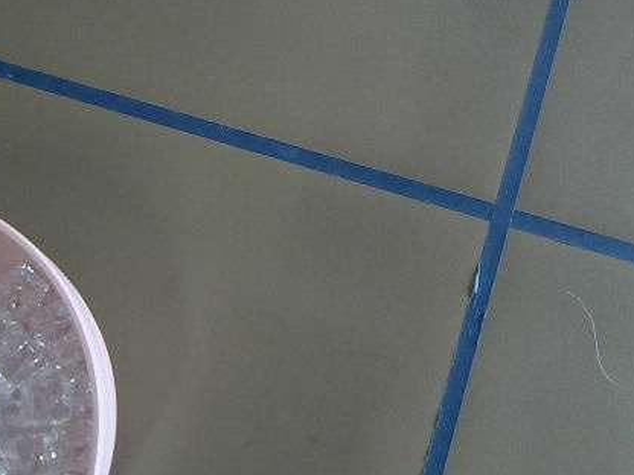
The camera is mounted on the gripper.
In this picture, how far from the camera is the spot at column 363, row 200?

15.0 in.

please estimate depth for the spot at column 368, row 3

15.6 in.

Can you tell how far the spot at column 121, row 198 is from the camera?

15.4 in.

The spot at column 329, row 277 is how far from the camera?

14.8 in.

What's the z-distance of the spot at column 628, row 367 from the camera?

14.1 in.

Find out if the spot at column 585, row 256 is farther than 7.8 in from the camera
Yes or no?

Yes.

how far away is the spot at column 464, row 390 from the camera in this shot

14.3 in.

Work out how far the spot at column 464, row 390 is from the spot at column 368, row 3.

8.7 in.

